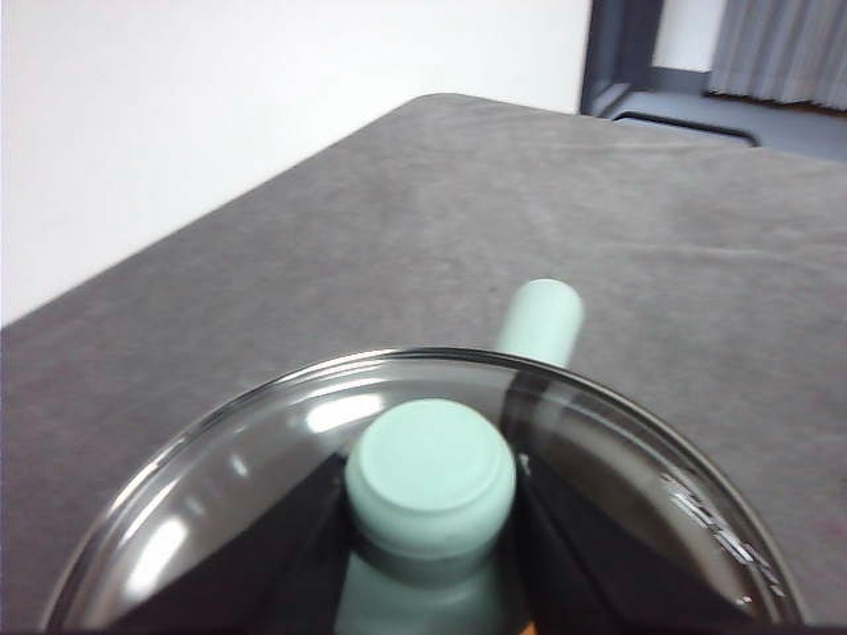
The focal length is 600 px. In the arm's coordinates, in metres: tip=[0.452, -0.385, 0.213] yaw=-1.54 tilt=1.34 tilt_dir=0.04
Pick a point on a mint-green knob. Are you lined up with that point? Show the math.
Mint-green knob: at (432, 471)
Spot straight below the gripper: (438, 462)
Error right in the image ≈ 0.000 m
Error up in the image ≈ -0.014 m
Image right, in the arm's axes = (cos(yaw), sin(yaw)) = (cos(-1.54), sin(-1.54)) = (0.031, -1.000)
Image up, in the arm's axes = (-sin(yaw), cos(yaw)) = (1.000, 0.031)
Move = error right × image right + error up × image up = 0.000 × (0.031, -1.000) + (-0.014) × (1.000, 0.031) = (-0.014, 0.000) m
Target = tip + move = (0.452, -0.385) + (-0.014, 0.000) = (0.438, -0.385) m
Length of the move = √((-0.014)² + 0.000²) = 0.014 m
Lined up (within 0.02 m)? 0.014 < 0.02, so yes
